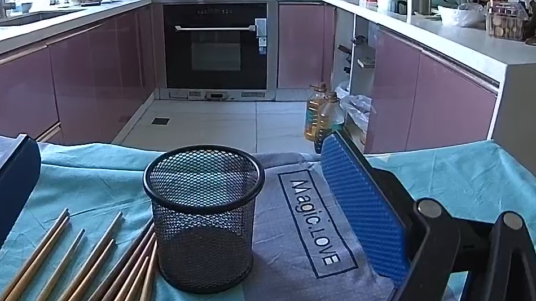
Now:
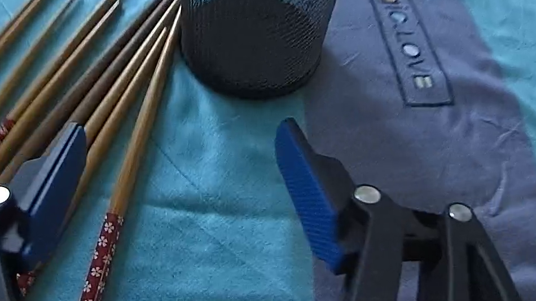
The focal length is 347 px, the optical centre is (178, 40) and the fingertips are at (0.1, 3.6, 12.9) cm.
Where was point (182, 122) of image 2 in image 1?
out of view
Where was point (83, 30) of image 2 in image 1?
[92, 260]
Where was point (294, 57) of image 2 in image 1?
[235, 264]
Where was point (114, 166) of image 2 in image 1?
out of view
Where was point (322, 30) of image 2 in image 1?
[247, 247]
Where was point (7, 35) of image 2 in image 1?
[35, 260]
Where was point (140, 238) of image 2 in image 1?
out of view
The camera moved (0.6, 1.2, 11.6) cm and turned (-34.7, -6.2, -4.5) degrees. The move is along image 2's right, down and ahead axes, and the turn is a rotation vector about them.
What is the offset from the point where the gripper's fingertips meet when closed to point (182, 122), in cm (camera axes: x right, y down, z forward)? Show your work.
Match in image 1: out of view, so can't triangulate
Depth ~ 16.0 cm
Right of the camera = (x - centre x) * depth / focal length = (182 - 178) * 16.0 / 347 = 0.2 cm
Down from the camera = (y - centre y) * depth / focal length = (122 - 40) * 16.0 / 347 = 3.8 cm
Offset = (right, down, depth) - fingertips = (0.2, 3.8, 16.0) - (0.1, 3.6, 12.9) = (0.1, 0.2, 3.1) cm
Is that point where the fingertips would close? no
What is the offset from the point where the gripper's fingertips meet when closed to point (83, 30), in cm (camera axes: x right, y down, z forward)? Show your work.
Match in image 1: (92, 260)
Lens distortion: too large to triangulate
Depth ~ 20.1 cm
Right of the camera = (x - centre x) * depth / focal length = (83 - 178) * 20.1 / 347 = -5.5 cm
Down from the camera = (y - centre y) * depth / focal length = (30 - 40) * 20.1 / 347 = -0.6 cm
Offset = (right, down, depth) - fingertips = (-5.5, -0.6, 20.1) - (0.1, 3.6, 12.9) = (-5.6, -4.2, 7.2) cm
Is that point where the fingertips would close? no
